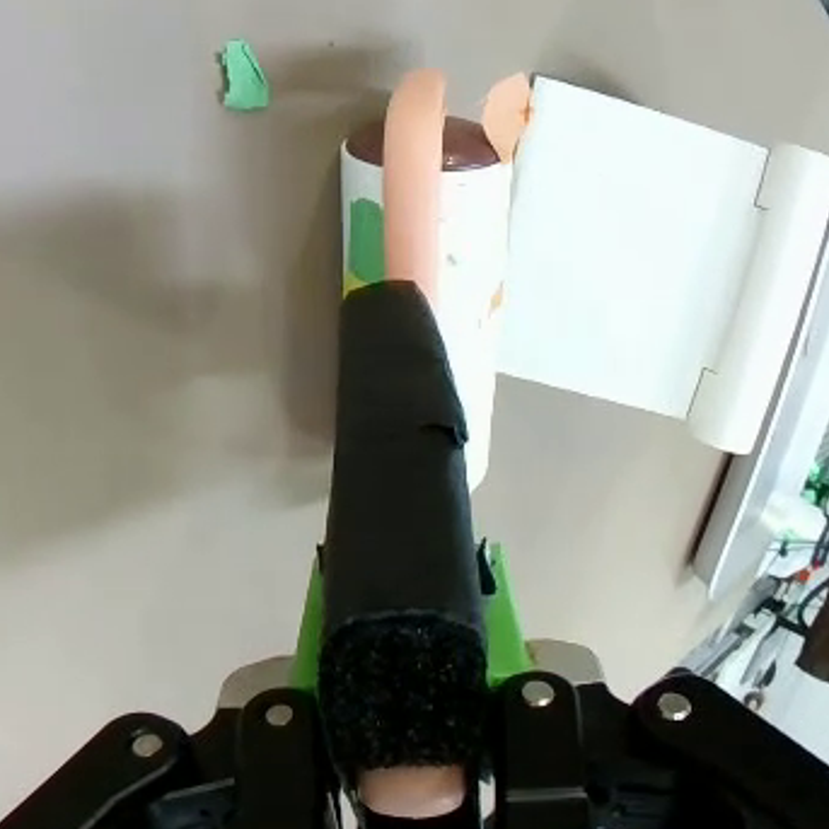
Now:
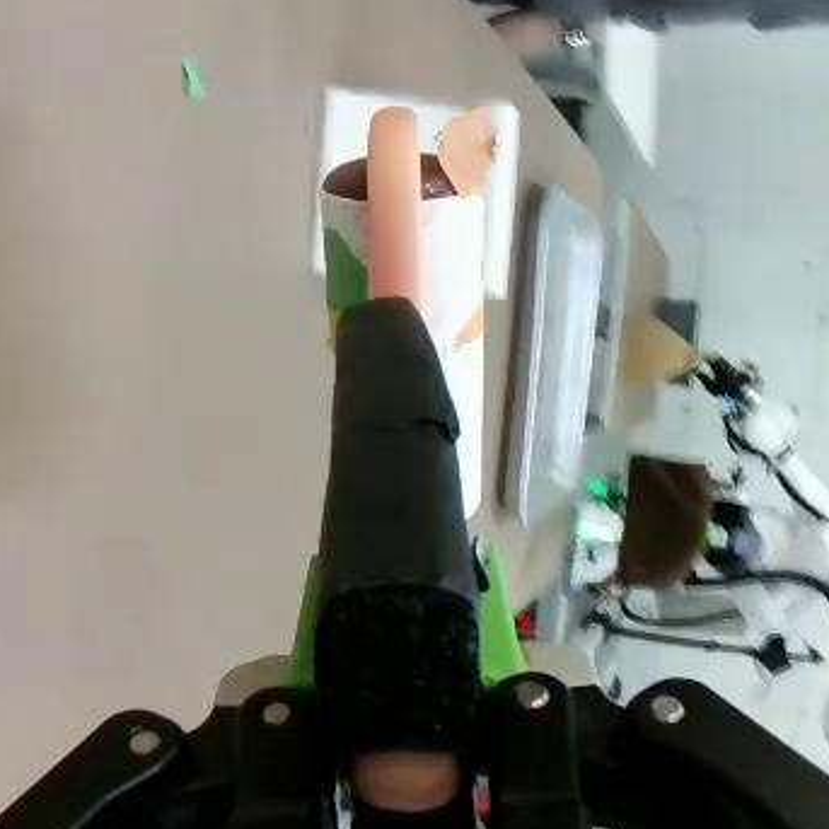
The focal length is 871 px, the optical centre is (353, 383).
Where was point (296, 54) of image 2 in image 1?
[489, 7]
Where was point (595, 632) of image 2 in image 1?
[765, 620]
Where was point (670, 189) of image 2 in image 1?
out of view
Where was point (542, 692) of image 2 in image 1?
on the gripper
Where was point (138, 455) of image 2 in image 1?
[88, 675]
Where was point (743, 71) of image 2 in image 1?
out of view
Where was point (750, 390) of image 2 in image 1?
out of view
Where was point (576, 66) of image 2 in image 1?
out of view
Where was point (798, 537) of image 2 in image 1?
out of view
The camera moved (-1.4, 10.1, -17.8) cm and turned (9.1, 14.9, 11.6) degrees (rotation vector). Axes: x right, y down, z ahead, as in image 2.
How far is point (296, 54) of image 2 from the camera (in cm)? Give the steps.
Match in image 1: (489, 7)
Lens distortion: too large to triangulate
Depth by eye ≈ 43.7 cm
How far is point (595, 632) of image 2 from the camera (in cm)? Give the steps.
Match in image 1: (765, 620)
Lens distortion: too large to triangulate
Depth by eye ≈ 275.8 cm
